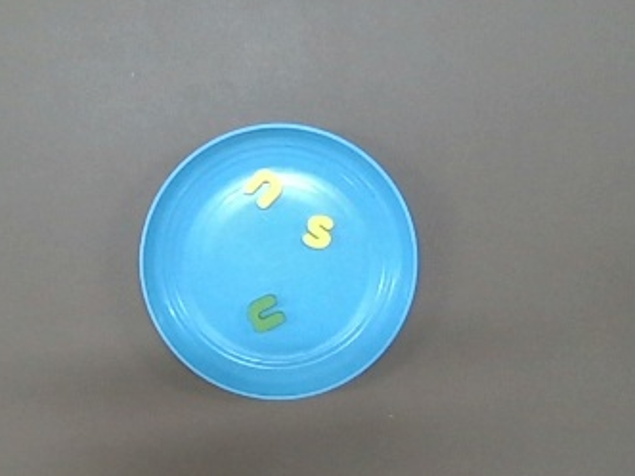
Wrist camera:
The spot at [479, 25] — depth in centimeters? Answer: 55.5
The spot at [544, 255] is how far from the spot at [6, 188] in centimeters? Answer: 40.1
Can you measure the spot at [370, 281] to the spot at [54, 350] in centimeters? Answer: 24.2
